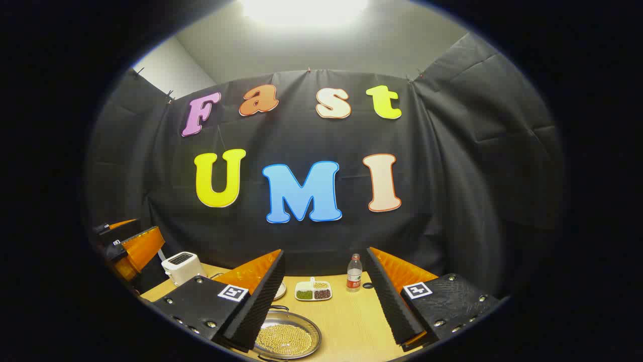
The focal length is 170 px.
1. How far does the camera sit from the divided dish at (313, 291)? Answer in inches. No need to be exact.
That's 22 in.
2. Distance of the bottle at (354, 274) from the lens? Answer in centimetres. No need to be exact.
That's 55 cm.
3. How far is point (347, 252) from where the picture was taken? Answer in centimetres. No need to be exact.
It's 72 cm away.
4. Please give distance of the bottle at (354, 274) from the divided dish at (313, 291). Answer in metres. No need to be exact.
Looks like 0.20 m.
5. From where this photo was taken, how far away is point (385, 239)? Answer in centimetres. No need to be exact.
About 72 cm from the camera.
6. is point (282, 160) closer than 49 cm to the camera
no
